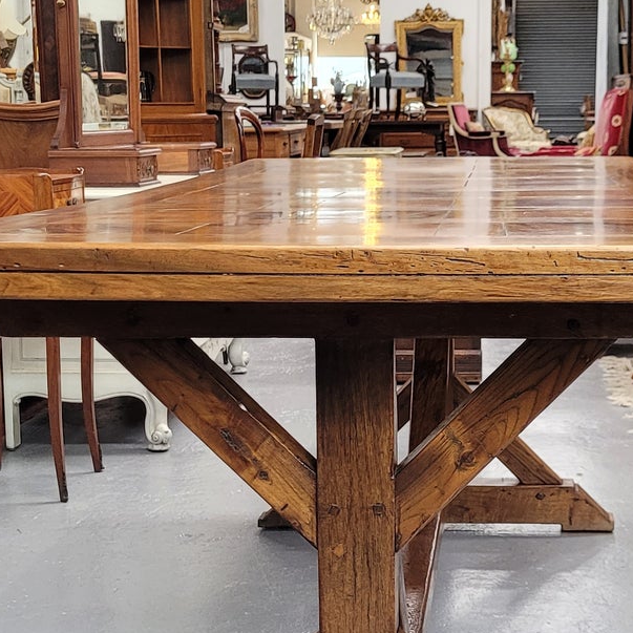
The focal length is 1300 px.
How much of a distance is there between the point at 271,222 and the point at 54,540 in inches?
70.9

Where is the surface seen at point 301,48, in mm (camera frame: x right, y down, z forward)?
(-180, -3461, 17096)

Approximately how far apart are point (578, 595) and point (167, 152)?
3.86 m

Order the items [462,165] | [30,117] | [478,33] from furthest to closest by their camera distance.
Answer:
[478,33] → [30,117] → [462,165]

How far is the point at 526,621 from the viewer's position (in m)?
2.59

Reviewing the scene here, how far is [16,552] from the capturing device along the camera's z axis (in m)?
3.08

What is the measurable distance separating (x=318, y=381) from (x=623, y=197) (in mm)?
684

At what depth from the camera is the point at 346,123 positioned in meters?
12.3

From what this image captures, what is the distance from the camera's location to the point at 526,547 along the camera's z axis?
3.06m

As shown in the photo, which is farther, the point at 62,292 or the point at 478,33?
the point at 478,33

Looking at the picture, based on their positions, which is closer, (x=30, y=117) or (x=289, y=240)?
(x=289, y=240)

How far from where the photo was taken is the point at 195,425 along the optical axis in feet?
5.23

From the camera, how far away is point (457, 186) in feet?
7.88

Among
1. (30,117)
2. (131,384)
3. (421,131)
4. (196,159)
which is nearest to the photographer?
(131,384)

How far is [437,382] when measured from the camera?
294 centimetres

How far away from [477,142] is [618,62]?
172 inches

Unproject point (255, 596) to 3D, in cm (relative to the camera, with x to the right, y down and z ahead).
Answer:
(-13, 60, 276)

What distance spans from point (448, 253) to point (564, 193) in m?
0.95

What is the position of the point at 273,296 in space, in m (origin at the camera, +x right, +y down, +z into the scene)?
(-0.04, -0.02, 1.26)

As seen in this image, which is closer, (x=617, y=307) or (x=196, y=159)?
(x=617, y=307)

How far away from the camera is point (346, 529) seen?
157cm

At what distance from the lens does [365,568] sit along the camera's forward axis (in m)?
1.57

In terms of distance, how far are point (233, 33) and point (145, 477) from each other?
13.9 metres
